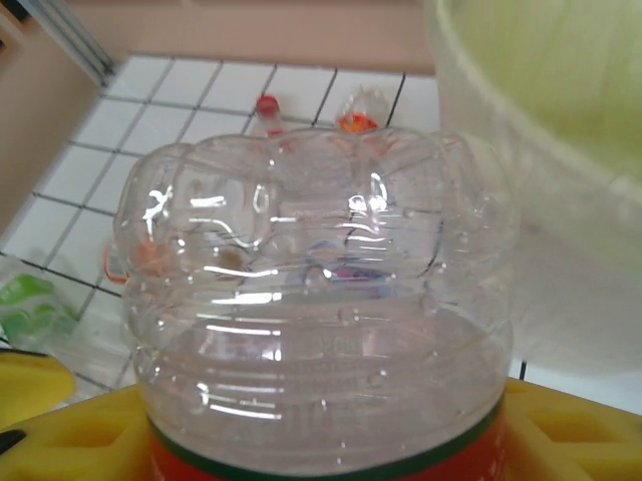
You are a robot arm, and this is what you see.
Please report the distance between the lens and the point at x=87, y=294. Use cm. Number only.
Answer: 50.5
closer one? the point at x=39, y=267 / the point at x=83, y=66
Answer: point at x=39, y=267
How far back from the lens is the point at x=425, y=38, in cm? Number only.
Answer: 49.2
Determine the distance from the point at x=39, y=267 to the point at x=274, y=29. Use cm. Number only.
Answer: 46.7
How far into the scene is the point at x=274, y=29, counting from the camera, in cm? Number only.
Answer: 55.4
Along the viewing direction, how far away is the point at x=302, y=116, in cm? Number only.
Answer: 55.0
what is distance of the point at x=284, y=85 to the camera
Use cm. Number only.
Answer: 58.3
